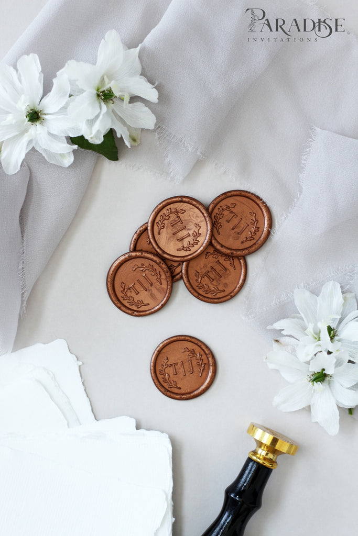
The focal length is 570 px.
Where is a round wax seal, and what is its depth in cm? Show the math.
Position in the image: (239, 222)
Endpoints: (238, 190), (240, 256)
Size in the image = √((240 − 238)² + (256 − 190)²) = 66 px
Actual size ≈ 3.0 cm
Depth = focal length × actual size / size in the image = 570 × 3.0 / 66 = 25.9 cm
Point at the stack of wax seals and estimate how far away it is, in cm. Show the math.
Position in the image: (191, 250)
Endpoints: (110, 294), (268, 209)
Size in the image = √((268 − 110)² + (294 − 209)²) = 179 px
Actual size ≈ 8.2 cm
Depth = focal length × actual size / size in the image = 570 × 8.2 / 179 = 26.1 cm
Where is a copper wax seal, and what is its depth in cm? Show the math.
Position in the image: (183, 367)
Endpoints: (151, 360), (215, 374)
Size in the image = √((215 − 151)² + (374 − 360)²) = 66 px
Actual size ≈ 3.0 cm
Depth = focal length × actual size / size in the image = 570 × 3.0 / 66 = 25.9 cm
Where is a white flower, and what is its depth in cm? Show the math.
Position in the image: (110, 92)
Endpoints: (106, 34), (128, 146)
Size in the image = √((128 − 106)² + (146 − 34)²) = 114 px
Actual size ≈ 4.7 cm
Depth = focal length × actual size / size in the image = 570 × 4.7 / 114 = 23.5 cm
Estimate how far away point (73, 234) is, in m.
0.266
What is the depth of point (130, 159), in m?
0.259
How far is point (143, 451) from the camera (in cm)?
25.7
